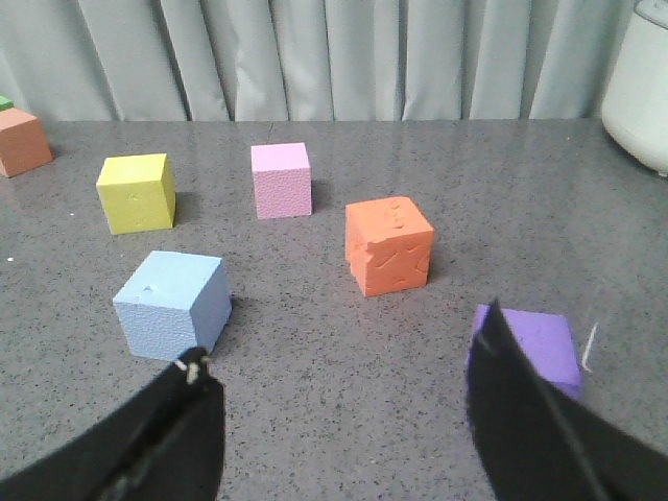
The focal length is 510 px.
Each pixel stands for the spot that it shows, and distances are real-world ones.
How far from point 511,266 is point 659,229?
6.89 inches

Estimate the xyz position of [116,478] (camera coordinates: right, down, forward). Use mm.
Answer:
(-28, 31, 68)

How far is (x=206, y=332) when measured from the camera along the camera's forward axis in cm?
39.3

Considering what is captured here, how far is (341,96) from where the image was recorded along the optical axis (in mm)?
756

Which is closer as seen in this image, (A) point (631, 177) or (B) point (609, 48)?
(A) point (631, 177)

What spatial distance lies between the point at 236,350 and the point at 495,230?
0.958 ft

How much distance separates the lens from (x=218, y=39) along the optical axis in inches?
28.67

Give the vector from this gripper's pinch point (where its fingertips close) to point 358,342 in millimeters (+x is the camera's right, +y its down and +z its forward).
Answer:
(19, 51, 294)

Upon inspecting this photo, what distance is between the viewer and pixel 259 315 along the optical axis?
0.438 meters

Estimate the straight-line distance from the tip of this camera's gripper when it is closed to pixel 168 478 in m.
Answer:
0.043

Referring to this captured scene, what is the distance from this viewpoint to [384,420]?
35.3cm

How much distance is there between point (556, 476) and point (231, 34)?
29.32 inches

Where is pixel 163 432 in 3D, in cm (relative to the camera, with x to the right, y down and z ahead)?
(-2.7, 3.2, 8.4)

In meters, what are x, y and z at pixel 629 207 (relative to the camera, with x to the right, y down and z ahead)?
(0.325, -0.034, 0.564)

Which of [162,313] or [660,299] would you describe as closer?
[162,313]

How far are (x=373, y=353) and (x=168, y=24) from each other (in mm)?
544

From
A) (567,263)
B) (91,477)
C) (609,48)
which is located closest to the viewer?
(91,477)

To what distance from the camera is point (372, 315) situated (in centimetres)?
43.5

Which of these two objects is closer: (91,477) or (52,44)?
(91,477)

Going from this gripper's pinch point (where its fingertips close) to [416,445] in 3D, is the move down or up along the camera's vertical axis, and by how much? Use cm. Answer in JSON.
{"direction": "down", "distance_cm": 10.3}

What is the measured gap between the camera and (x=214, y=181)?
632 millimetres

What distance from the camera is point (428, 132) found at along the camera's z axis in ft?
2.424

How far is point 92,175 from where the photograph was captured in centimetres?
64.6

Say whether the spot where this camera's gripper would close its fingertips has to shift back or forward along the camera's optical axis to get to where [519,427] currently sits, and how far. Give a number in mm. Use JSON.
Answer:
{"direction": "back", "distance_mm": 29}

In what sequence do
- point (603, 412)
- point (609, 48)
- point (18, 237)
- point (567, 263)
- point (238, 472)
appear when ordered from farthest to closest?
point (609, 48) → point (18, 237) → point (567, 263) → point (603, 412) → point (238, 472)

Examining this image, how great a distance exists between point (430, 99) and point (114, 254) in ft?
1.597

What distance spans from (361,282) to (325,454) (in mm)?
162
